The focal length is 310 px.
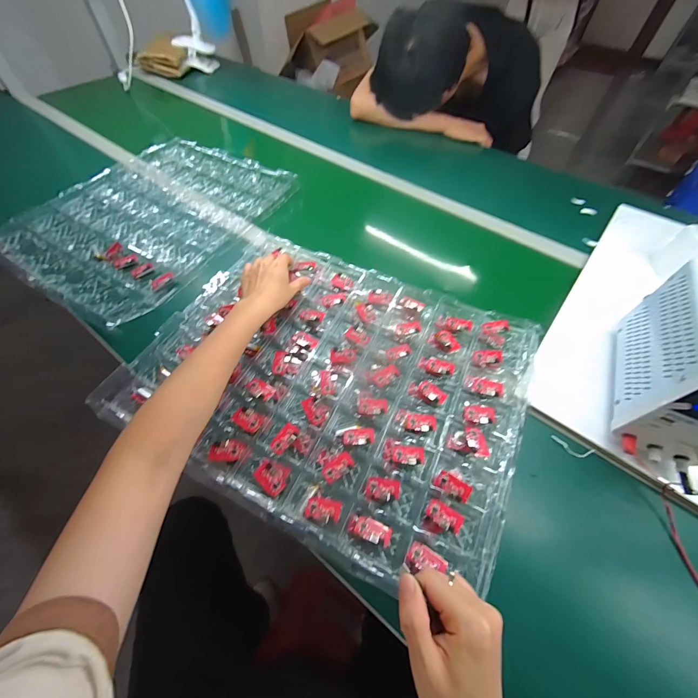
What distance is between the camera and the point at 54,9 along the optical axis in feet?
3.555

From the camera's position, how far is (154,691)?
0.413 m

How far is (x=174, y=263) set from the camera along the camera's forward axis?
554 millimetres

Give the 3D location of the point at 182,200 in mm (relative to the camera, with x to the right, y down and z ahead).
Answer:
(-355, -317, 663)

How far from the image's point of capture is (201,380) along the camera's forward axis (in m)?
0.313

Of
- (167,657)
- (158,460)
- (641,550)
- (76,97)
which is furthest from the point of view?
(76,97)

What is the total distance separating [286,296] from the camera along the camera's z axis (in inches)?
17.43

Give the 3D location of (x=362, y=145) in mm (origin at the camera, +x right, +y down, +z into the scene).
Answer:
(41, -625, 952)

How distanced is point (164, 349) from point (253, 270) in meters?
0.168

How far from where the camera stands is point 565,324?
687 millimetres

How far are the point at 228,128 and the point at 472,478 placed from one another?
1.540m

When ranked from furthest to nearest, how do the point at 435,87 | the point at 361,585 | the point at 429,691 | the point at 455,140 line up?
the point at 455,140, the point at 435,87, the point at 361,585, the point at 429,691

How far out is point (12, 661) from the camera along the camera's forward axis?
0.510 ft

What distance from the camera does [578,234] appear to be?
0.645 m

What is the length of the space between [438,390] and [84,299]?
0.576 m

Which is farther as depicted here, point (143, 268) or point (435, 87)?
point (435, 87)

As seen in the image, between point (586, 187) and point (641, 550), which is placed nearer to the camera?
point (641, 550)

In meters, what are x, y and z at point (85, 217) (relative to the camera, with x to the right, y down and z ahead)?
(-0.520, -0.260, 0.613)

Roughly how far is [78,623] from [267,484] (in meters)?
0.180

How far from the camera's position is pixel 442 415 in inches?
15.55

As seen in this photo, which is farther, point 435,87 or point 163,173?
point 435,87

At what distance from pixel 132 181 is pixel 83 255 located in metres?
0.227

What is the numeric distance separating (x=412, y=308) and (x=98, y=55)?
175.5 centimetres
